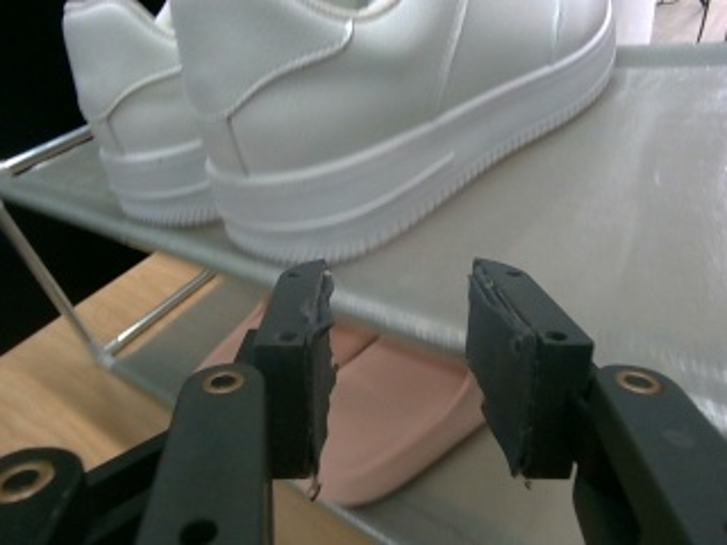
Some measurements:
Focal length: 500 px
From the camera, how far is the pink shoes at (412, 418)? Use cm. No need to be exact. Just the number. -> 30
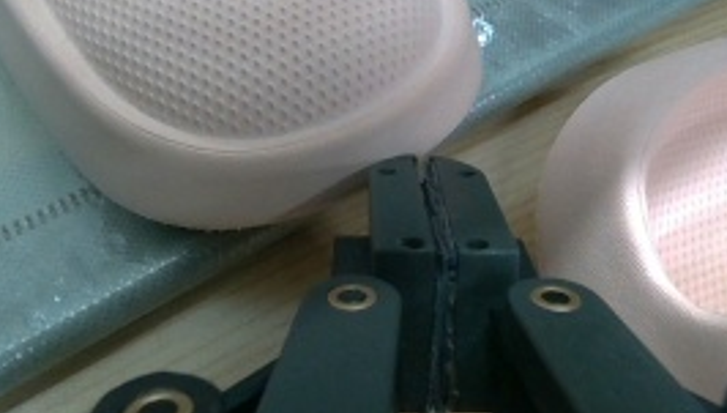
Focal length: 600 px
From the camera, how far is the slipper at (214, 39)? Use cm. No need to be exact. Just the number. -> 10
